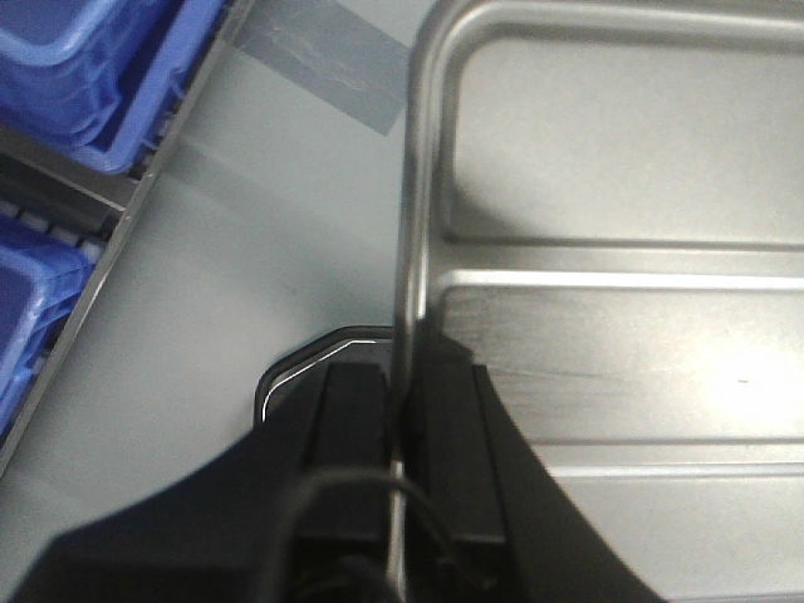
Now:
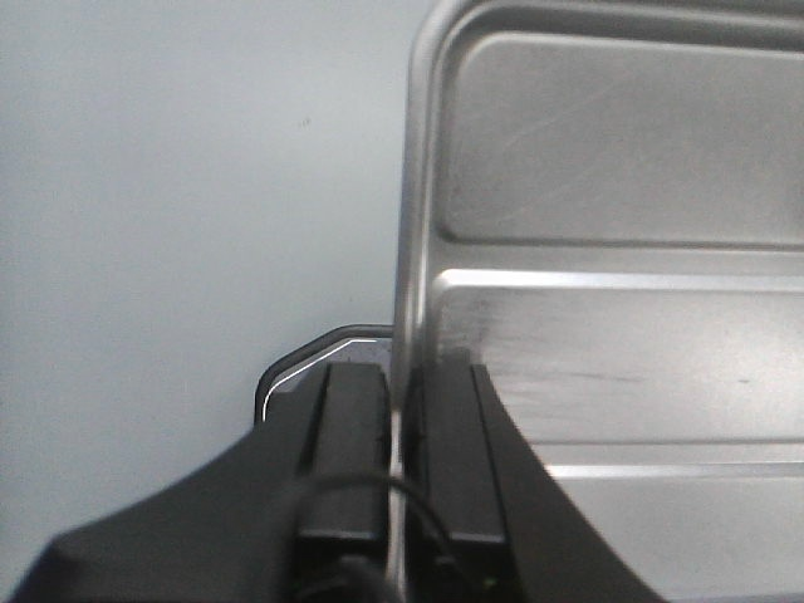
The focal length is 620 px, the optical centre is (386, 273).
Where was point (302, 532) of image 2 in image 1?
on the gripper
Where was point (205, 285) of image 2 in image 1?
[206, 285]
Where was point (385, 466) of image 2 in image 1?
on the gripper
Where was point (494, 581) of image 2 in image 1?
on the gripper
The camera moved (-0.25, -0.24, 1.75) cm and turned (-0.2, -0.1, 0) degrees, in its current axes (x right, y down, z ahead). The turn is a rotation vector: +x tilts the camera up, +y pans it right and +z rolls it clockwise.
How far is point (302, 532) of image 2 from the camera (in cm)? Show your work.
Same point in image 1: it moves with the camera, so can't triangulate
Estimated depth ~ 7.5 cm
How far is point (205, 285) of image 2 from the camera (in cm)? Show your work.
Same point in image 1: (206, 285)
Lens distortion: small
Corrected for the turn = (206, 285) rotated by (0.2, 0.1, 0) degrees = (207, 283)
Parallax in x = 207 - 205 = 2 px, too small to triangulate
Estimated depth ~ 92.5 cm
